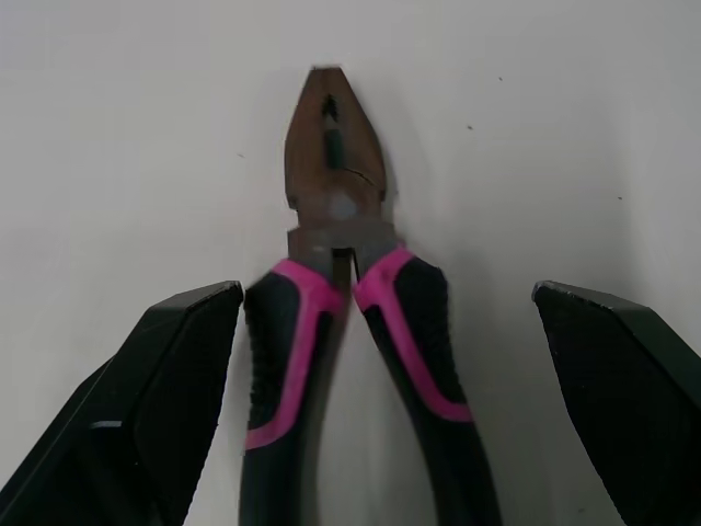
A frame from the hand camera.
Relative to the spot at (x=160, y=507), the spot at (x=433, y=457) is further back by 2.7 cm.
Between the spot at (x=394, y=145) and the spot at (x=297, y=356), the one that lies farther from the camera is the spot at (x=394, y=145).
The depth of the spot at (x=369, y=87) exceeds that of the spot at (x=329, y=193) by 2.0 cm.
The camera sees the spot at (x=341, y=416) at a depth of 10.3 cm.
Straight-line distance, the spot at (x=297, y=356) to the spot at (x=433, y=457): 3.5 cm.
